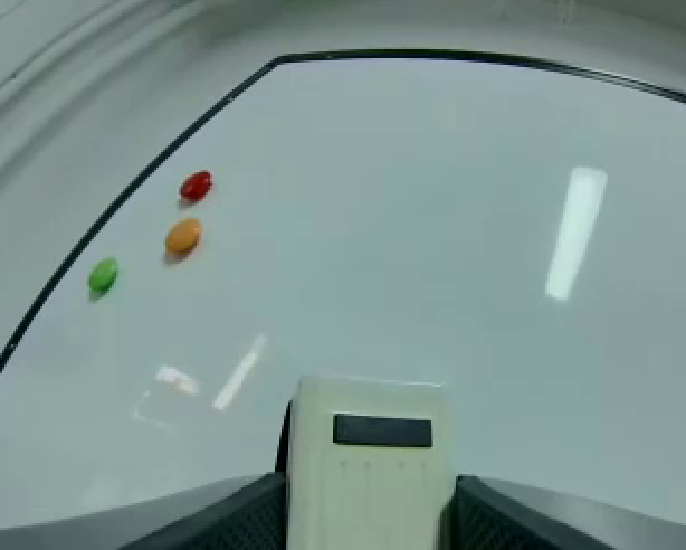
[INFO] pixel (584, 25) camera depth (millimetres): 1044
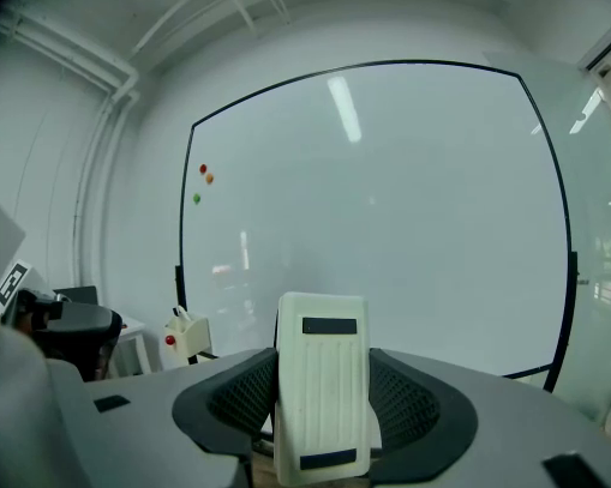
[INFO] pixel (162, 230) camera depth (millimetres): 666
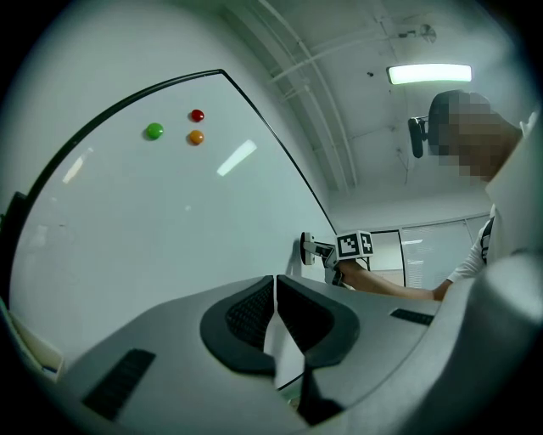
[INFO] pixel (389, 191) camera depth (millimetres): 2032
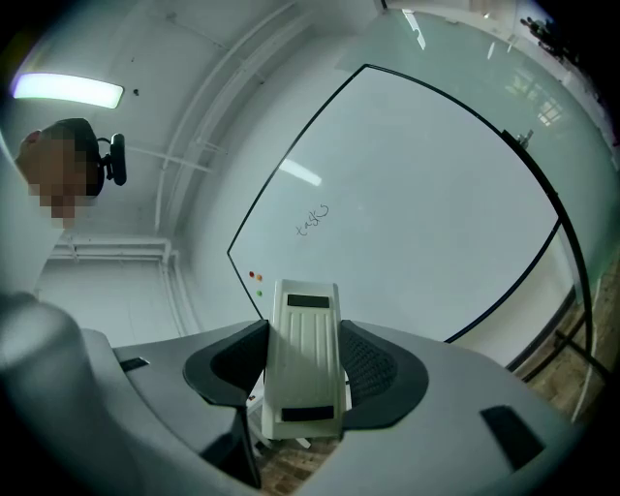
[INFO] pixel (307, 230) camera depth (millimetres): 528
